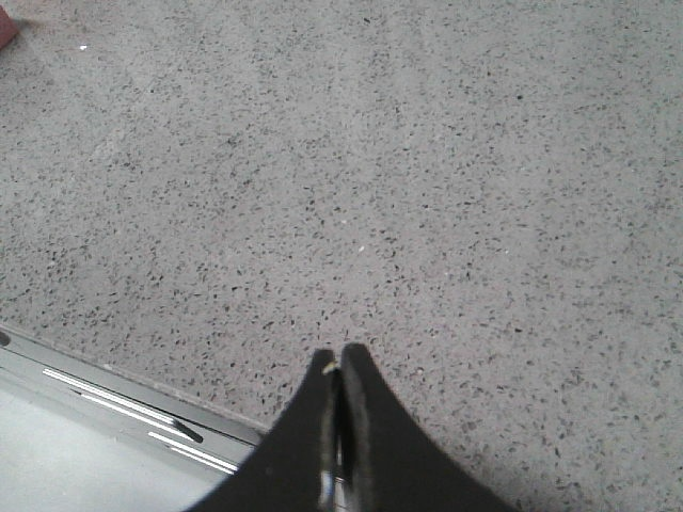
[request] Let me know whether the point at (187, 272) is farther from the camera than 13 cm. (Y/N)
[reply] Y
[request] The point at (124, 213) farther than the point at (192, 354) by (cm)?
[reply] 5.6 cm
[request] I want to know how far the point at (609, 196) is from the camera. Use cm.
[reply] 25.4 cm
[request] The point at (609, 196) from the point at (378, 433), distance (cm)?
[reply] 22.1 cm
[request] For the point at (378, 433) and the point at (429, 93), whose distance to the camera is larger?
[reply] The point at (429, 93)
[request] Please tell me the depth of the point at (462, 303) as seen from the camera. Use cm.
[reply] 23.4 cm
